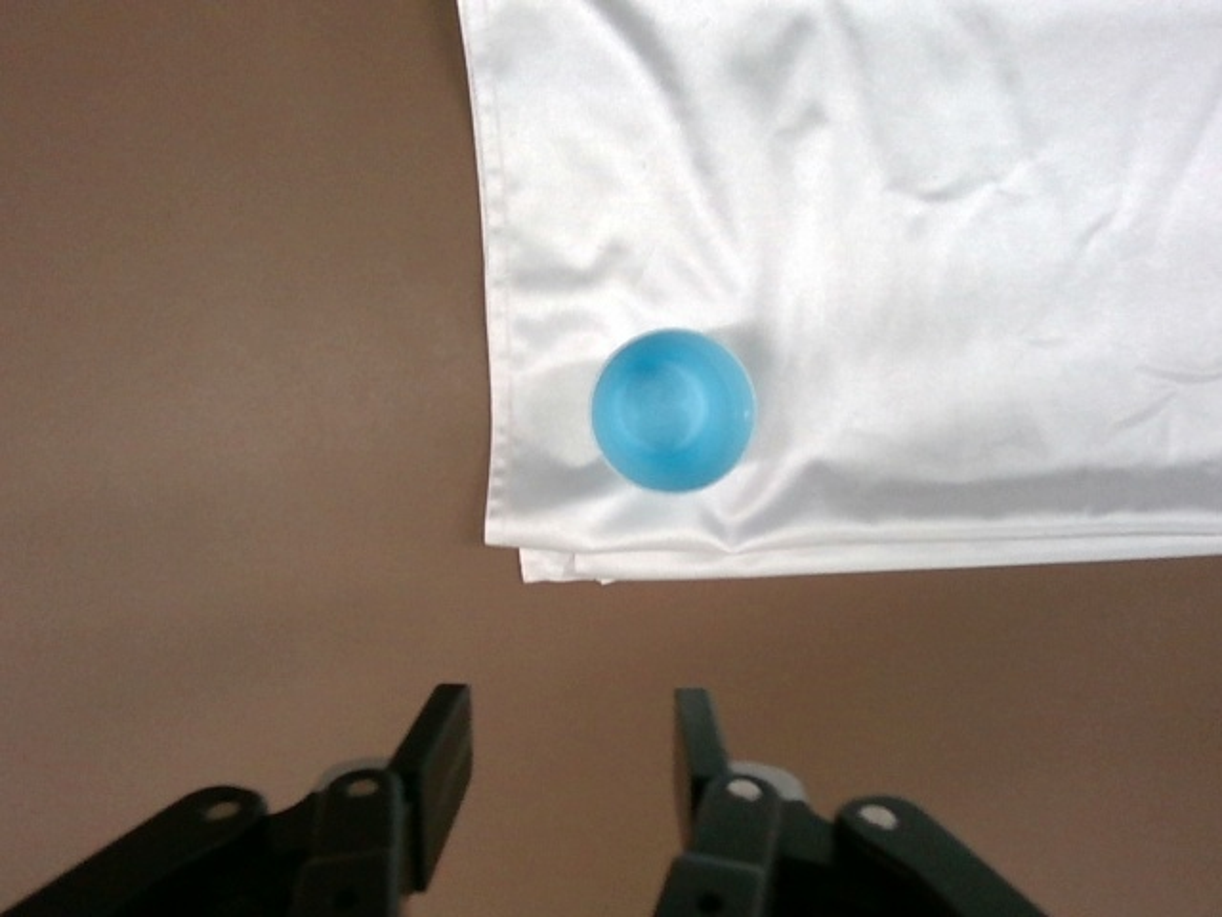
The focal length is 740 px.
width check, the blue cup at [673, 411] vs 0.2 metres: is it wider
No.

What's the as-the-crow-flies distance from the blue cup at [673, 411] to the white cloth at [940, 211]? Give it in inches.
7.3 inches.

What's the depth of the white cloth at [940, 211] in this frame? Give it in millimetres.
405 millimetres.

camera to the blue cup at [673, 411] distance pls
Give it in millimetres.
390 millimetres.

